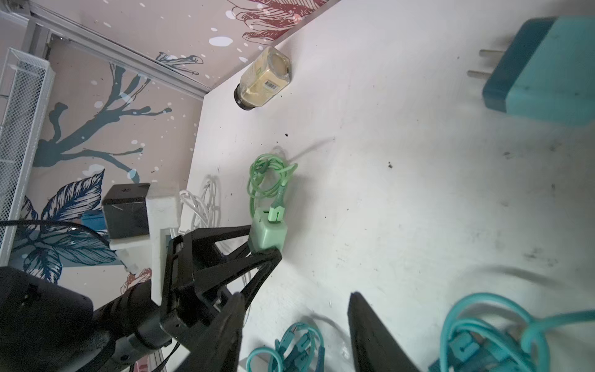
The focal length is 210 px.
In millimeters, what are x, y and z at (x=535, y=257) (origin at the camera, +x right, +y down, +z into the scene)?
(131, 39, 114)

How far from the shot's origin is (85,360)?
0.165 m

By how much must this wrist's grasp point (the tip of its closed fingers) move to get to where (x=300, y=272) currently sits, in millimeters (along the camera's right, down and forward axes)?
(5, 47, 148)

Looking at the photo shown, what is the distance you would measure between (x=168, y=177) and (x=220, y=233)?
56.0 cm

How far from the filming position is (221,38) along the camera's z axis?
0.454 m

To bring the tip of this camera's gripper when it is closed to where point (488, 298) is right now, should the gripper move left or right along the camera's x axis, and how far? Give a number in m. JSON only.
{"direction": "right", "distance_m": 0.111}

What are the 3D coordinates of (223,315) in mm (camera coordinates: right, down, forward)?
(-27, 46, 77)

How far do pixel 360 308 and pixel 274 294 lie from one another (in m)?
0.216

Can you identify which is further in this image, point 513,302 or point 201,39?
point 201,39

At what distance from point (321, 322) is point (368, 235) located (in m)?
0.098

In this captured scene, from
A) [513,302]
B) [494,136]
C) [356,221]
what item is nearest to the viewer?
[513,302]

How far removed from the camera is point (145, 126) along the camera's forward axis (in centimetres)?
62.6

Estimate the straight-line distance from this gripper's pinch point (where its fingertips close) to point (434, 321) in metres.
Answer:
0.114

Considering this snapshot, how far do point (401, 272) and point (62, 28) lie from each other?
2.670 ft

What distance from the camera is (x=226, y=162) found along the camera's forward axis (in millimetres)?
448

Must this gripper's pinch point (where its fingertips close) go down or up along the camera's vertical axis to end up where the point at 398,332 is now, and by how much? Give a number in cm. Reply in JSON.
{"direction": "down", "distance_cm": 5.6}

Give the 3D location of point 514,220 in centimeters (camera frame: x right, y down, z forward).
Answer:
(12.8, 2.1, 12.2)

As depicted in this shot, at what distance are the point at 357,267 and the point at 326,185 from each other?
0.276ft

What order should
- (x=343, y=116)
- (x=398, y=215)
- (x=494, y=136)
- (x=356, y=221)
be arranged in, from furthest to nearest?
(x=343, y=116), (x=356, y=221), (x=398, y=215), (x=494, y=136)

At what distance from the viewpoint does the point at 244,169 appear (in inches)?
15.21

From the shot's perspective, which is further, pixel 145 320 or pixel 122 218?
pixel 145 320

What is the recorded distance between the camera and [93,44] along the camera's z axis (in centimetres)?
52.3

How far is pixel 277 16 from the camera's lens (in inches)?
14.41

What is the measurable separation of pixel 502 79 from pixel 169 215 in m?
0.231

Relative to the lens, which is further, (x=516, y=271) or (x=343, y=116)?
(x=343, y=116)

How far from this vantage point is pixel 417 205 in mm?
162

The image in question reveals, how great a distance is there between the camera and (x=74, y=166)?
53.7 cm
